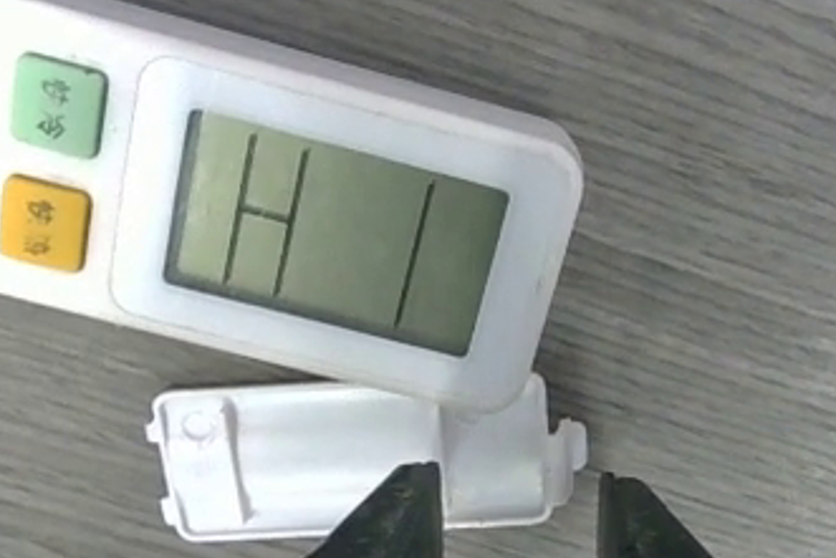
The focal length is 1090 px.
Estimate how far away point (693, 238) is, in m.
0.147
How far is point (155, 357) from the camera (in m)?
0.153
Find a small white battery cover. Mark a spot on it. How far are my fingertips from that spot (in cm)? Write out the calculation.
Where the fingertips would meet: at (509, 503), depth: about 14.9 cm
Small white battery cover: at (271, 455), depth: about 15.8 cm
Forward = object depth - fingertip depth = 15.8 - 14.9 = 0.9 cm
Right of the fingertips: about -3.5 cm
Down from the fingertips: about -0.6 cm
Distance = sqrt(forward^2 + right^2 + down^2) = sqrt(0.9^2 + (-3.5)^2 + (-0.6)^2) = 3.7 cm
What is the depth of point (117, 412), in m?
0.156
